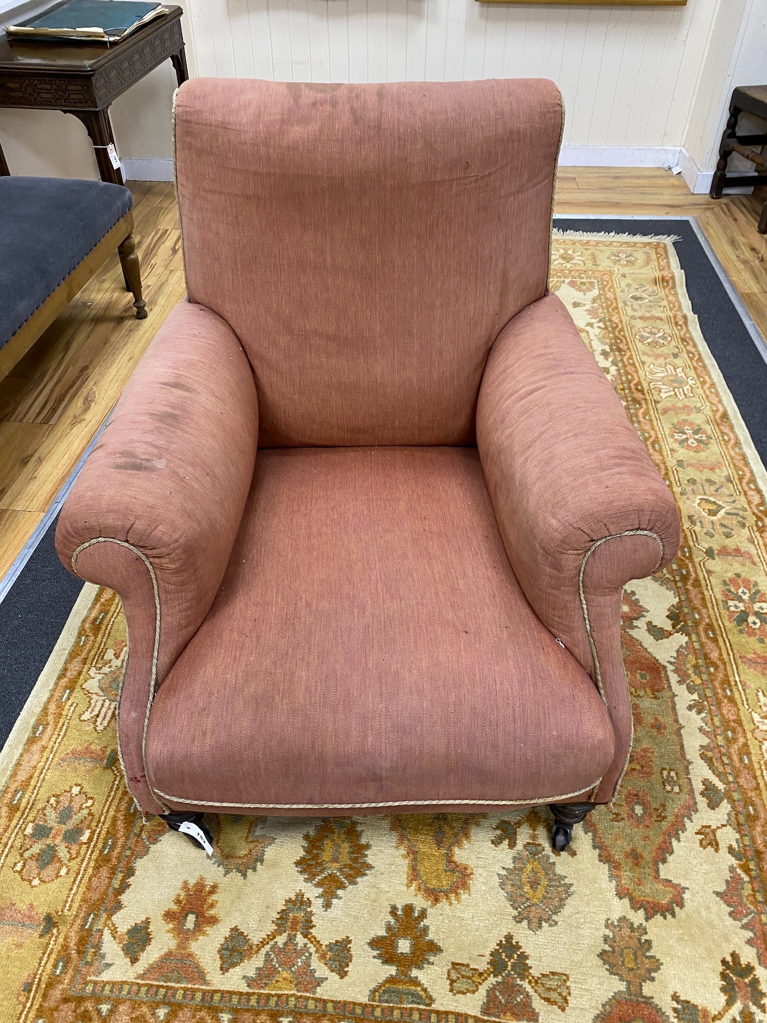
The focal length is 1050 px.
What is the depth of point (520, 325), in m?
1.614
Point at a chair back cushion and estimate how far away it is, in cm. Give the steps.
Location: (367, 241)
Endpoints: (318, 444), (404, 82)
Size in pixels = √((404 - 318)² + (444 - 82)²) = 372 px
Real size ≈ 55.6 cm
Distance = focal length × real size / size in pixels = 1050 × 55.6 / 372 = 156.9 cm
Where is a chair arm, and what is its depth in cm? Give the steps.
Location: (167, 502)
Endpoints: (138, 801), (199, 306)
Size in pixels = √((199 - 138)² + (801 - 306)²) = 499 px
Real size ≈ 63.1 cm
Distance = focal length × real size / size in pixels = 1050 × 63.1 / 499 = 132.8 cm
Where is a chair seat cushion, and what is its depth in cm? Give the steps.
Location: (374, 652)
Endpoints: (190, 644), (591, 680)
Size in pixels = √((591 - 190)² + (680 - 644)²) = 403 px
Real size ≈ 50.5 cm
Distance = focal length × real size / size in pixels = 1050 × 50.5 / 403 = 131.6 cm
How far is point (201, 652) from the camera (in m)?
1.319
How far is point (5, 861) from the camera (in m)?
1.478
